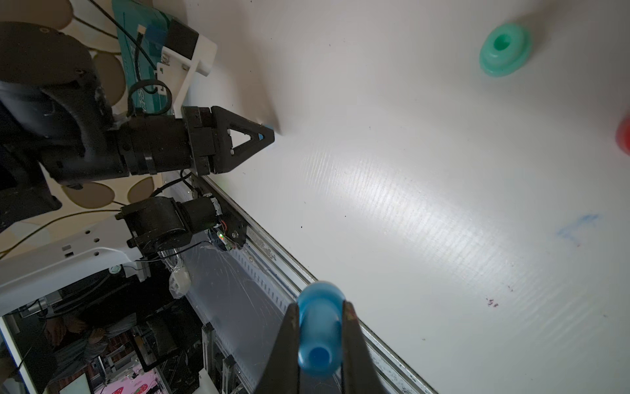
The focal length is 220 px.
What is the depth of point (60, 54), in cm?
18.0
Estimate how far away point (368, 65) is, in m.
0.199
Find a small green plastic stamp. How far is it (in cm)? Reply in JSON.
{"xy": [506, 50], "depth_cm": 13.3}
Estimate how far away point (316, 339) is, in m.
0.080
